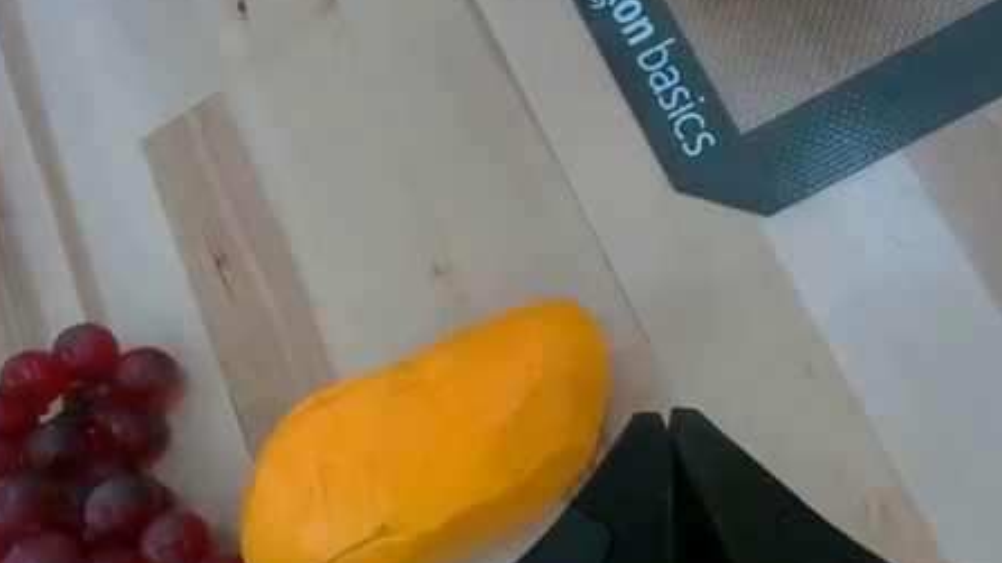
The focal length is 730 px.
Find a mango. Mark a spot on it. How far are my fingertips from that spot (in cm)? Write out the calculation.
Where the fingertips would meet: pixel (663, 452), depth ~ 10.9 cm
Mango: pixel (427, 451), depth ~ 17.4 cm
Forward = object depth - fingertip depth = 17.4 - 10.9 = 6.5 cm
Right of the fingertips ~ -5.0 cm
Down from the fingertips ~ 1.1 cm
Distance = sqrt(forward**2 + right**2 + down**2) = sqrt(6.5**2 + (-5.0)**2 + 1.1**2) = 8.3 cm
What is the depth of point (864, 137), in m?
0.20
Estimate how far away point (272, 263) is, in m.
0.24
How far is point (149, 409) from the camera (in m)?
0.23
